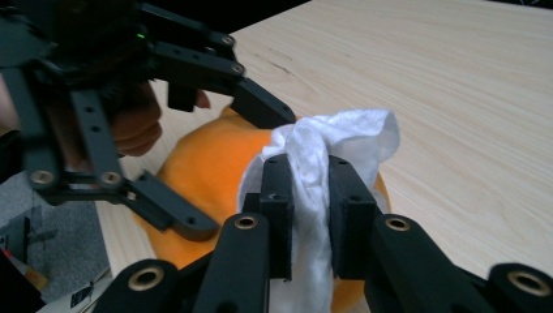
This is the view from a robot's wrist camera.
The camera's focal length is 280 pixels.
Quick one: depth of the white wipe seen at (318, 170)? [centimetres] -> 9.0 centimetres.
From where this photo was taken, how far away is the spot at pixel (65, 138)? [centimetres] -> 13.0 centimetres.
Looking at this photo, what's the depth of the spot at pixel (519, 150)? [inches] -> 8.9 inches.
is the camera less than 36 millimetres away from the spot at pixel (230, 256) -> No.
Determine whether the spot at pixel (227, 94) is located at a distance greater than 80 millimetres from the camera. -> Yes.
